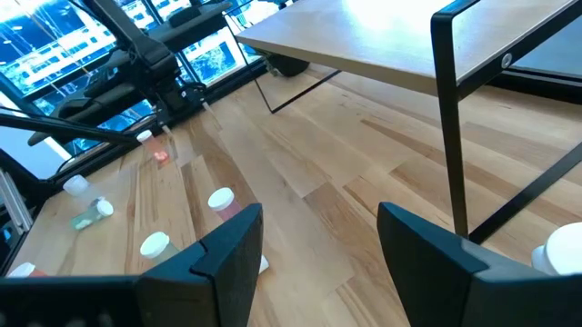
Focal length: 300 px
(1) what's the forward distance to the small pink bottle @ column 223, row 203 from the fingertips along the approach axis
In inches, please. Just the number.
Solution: 6.5
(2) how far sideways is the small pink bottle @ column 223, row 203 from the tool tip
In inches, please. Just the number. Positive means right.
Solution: -3.3
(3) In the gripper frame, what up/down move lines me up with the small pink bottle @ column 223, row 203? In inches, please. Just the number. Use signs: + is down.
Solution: 3.3
